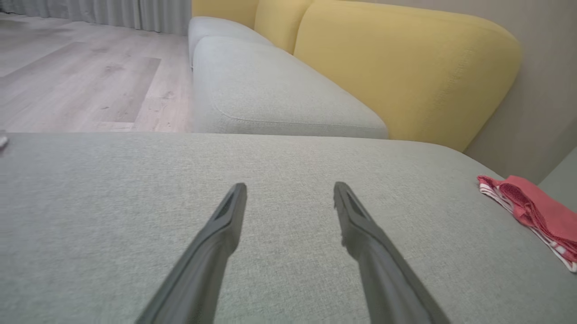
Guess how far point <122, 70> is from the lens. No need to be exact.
1480 mm
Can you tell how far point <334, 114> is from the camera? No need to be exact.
611 mm
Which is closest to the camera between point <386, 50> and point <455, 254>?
point <455, 254>
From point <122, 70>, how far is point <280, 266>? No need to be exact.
1901 mm
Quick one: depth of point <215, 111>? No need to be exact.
522 mm
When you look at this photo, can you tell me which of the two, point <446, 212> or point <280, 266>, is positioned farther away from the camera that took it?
point <446, 212>
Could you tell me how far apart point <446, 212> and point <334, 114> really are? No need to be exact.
398 mm
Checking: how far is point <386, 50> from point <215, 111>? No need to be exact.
630 mm
